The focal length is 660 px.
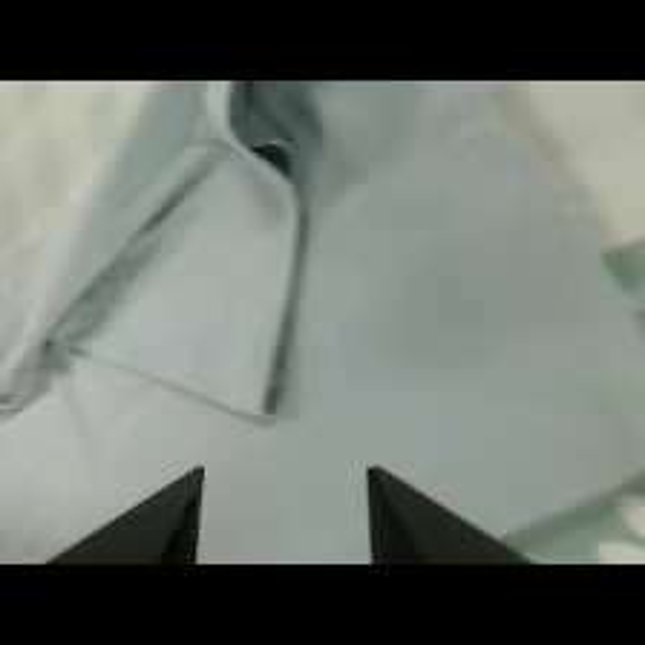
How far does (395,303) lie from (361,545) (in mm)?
119

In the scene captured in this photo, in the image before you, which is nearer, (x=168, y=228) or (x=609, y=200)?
(x=609, y=200)

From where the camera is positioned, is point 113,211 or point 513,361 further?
point 113,211

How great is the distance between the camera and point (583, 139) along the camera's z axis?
24.4 centimetres

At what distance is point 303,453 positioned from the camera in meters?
0.344

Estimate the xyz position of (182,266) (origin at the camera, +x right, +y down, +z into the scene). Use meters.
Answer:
(-0.059, -0.056, 0.403)

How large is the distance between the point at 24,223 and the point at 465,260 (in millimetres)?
382

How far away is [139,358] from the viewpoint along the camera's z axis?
0.436 meters

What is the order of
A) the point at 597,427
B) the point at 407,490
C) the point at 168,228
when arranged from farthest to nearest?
1. the point at 168,228
2. the point at 597,427
3. the point at 407,490

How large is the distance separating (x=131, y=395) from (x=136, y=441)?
1.23 inches

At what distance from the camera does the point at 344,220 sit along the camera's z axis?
32.0 cm

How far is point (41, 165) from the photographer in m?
0.504

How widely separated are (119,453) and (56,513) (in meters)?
0.103

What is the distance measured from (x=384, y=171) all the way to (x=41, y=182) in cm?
31.1

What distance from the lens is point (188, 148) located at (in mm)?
389

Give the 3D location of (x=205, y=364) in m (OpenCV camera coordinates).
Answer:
(-0.044, 0.004, 0.393)

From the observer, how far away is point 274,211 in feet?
1.147

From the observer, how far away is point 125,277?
44.2 centimetres

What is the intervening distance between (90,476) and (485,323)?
1.054ft

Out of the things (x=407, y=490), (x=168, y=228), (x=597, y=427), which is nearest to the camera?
(x=407, y=490)

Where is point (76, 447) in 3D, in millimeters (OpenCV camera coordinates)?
(-152, 67, 493)

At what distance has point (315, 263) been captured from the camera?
33.4 cm

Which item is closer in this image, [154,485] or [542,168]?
[542,168]
